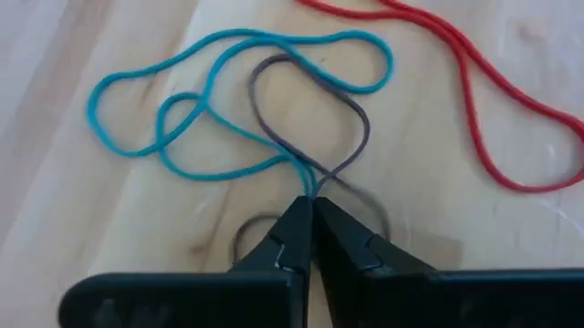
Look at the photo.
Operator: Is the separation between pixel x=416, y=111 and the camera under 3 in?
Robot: No
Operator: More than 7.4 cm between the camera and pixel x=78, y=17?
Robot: Yes
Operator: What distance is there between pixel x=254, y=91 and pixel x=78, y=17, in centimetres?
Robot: 10.6 cm
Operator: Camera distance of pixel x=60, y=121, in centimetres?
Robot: 13.6 cm
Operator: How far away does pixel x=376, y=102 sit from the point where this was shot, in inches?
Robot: 4.7 in
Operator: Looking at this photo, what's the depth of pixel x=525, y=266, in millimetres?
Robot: 98 mm
